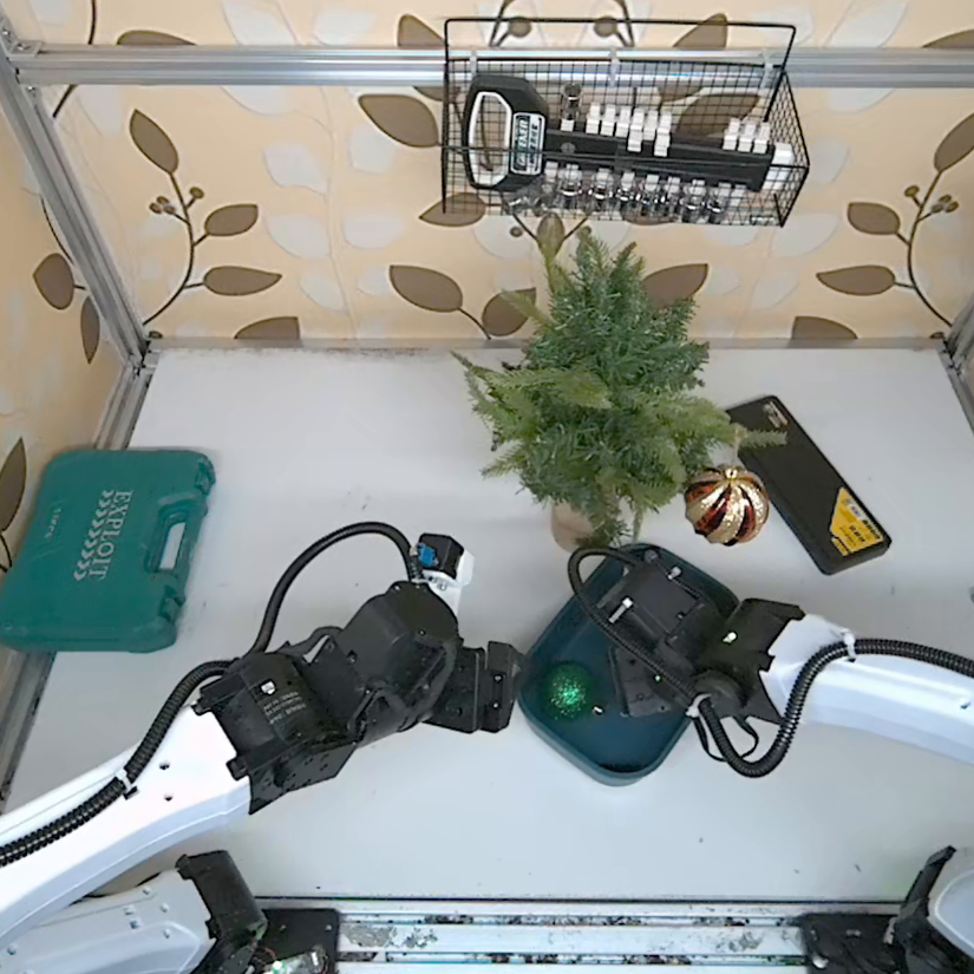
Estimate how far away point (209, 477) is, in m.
1.06
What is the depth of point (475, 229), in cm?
112.2
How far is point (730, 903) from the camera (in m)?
0.79
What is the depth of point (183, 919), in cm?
62.3
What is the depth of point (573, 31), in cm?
92.7
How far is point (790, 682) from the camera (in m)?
0.58
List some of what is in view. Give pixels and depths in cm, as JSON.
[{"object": "black socket tool set", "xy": [520, 136], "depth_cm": 86.0}]
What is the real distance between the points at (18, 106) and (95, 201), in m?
0.15
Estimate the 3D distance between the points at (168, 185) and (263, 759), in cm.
79.9
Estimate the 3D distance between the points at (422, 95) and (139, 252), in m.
0.45
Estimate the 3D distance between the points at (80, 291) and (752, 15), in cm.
88.7
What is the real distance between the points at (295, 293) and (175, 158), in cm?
23.9
